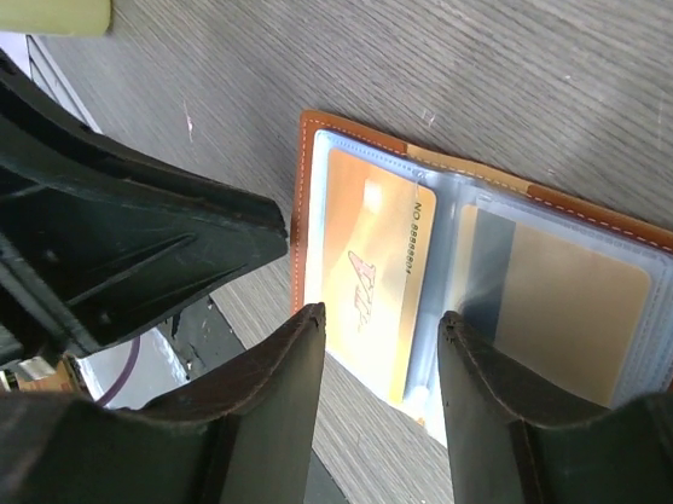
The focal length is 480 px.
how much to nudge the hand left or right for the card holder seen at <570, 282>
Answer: 0.049 m right
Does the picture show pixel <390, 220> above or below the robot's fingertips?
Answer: above
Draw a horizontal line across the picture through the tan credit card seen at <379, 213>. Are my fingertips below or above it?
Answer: below
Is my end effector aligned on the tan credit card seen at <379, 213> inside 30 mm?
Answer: yes
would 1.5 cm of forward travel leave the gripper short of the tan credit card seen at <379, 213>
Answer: yes
